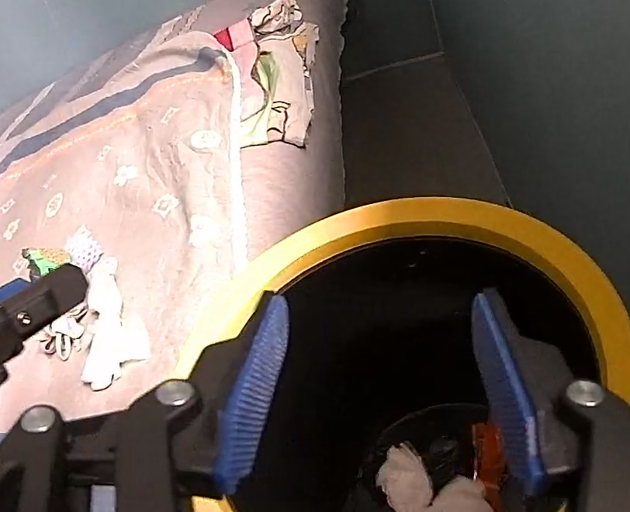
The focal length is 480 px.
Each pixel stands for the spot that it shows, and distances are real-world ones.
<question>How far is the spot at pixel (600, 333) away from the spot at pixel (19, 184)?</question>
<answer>104.2 cm</answer>
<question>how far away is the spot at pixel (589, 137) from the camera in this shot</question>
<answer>41.1 cm</answer>
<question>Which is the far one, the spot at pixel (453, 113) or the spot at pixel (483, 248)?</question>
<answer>the spot at pixel (453, 113)</answer>
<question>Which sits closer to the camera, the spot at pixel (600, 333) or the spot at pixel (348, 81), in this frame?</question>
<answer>the spot at pixel (600, 333)</answer>
